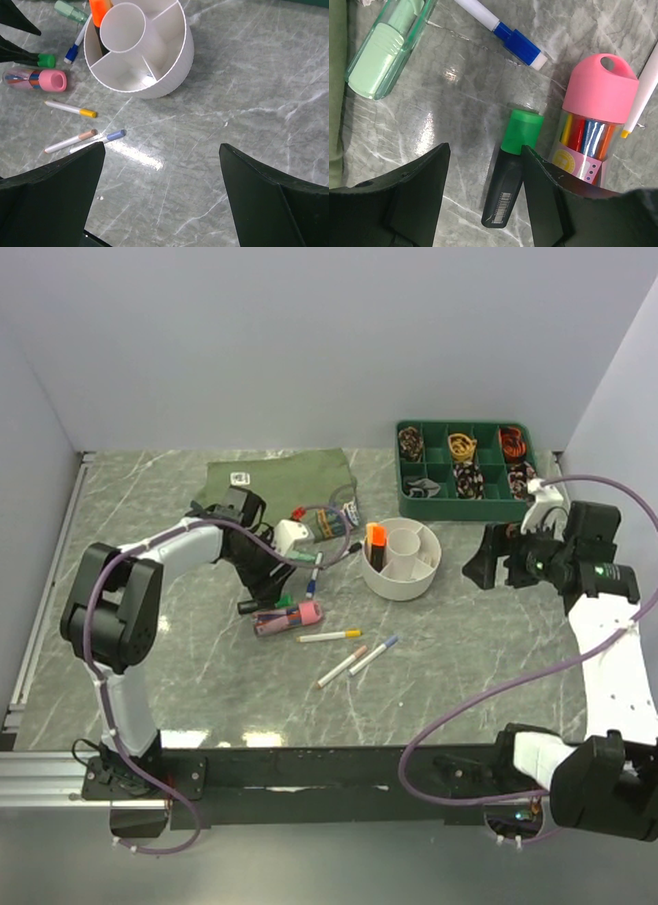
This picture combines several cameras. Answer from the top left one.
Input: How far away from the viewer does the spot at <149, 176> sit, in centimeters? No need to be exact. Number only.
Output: 35
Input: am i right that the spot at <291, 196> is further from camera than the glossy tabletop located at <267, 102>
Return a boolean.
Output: false
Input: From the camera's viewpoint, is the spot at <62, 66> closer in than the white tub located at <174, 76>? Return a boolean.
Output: false
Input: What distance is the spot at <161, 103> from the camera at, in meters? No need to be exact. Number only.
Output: 0.35
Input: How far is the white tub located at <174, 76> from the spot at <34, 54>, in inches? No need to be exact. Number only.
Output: 13
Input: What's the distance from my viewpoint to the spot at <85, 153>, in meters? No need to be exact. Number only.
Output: 0.12
